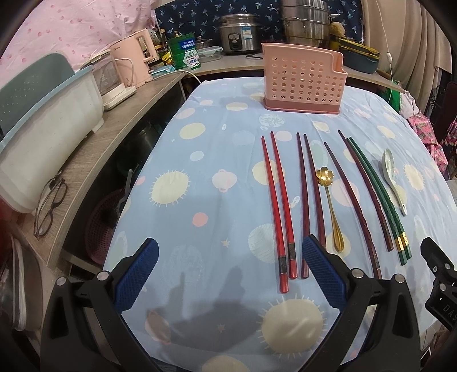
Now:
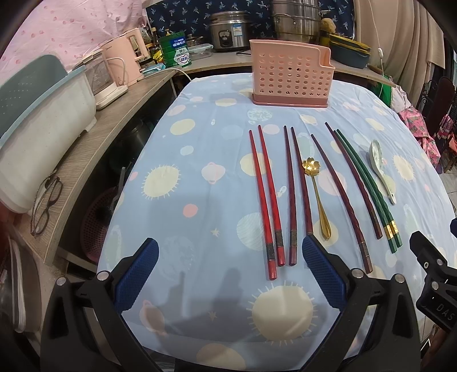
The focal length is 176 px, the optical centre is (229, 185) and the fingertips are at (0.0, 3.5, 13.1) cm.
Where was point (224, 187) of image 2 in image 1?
[235, 196]
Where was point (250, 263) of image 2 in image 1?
[261, 275]
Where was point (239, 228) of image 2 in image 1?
[250, 240]
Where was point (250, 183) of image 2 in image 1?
[262, 193]
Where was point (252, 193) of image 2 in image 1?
[264, 202]
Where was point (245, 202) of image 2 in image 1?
[257, 212]
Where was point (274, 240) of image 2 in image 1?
[286, 253]
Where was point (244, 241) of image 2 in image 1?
[255, 253]
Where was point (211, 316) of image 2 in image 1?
[219, 329]
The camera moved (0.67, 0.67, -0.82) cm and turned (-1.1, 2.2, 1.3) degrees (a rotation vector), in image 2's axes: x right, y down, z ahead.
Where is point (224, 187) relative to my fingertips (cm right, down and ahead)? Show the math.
Match in image 1: (235, 196)
Lens distortion: small
Without the rotation = (235, 196) rotated by (1.1, -2.2, -1.3) degrees = (228, 193)
Shift in y = 193 - 187 = 6 px, too small to triangulate
Depth by eye ~ 23.5 cm
Right of the camera = (x - centre x) * depth / focal length = (224 - 229) * 23.5 / 176 = -0.7 cm
Down from the camera = (y - centre y) * depth / focal length = (187 - 185) * 23.5 / 176 = 0.3 cm
From the fingertips = (right, down, depth) - fingertips = (-0.7, 0.3, 23.5) - (0.0, 3.5, 13.1) = (-0.7, -3.2, 10.4) cm
Between the fingers? no
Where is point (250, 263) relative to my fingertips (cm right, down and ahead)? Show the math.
Match in image 1: (261, 275)
Lens distortion: too large to triangulate
Depth by eye ~ 17.2 cm
Right of the camera ~ 2.2 cm
Down from the camera ~ 8.1 cm
From the fingertips = (right, down, depth) - fingertips = (2.2, 8.1, 17.2) - (0.0, 3.5, 13.1) = (2.2, 4.6, 4.1) cm
Between the fingers? no
